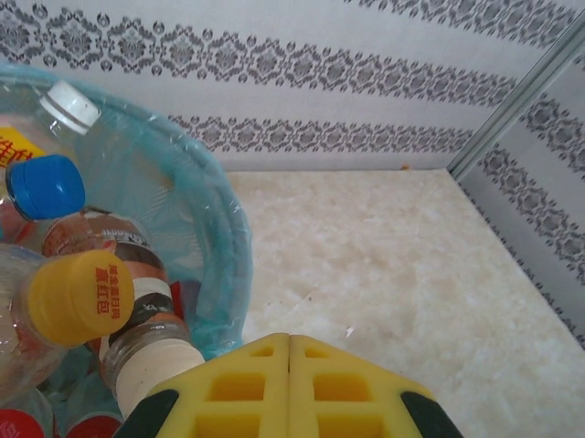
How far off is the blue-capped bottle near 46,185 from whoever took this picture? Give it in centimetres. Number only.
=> 16.0
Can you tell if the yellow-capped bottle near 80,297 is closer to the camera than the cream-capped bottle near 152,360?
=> yes
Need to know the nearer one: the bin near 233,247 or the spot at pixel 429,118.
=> bin near 233,247
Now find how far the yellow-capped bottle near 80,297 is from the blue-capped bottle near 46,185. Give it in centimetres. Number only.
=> 7.6
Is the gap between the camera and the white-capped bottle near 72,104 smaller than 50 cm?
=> yes
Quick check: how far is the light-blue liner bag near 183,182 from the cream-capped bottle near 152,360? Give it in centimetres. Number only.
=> 13.0
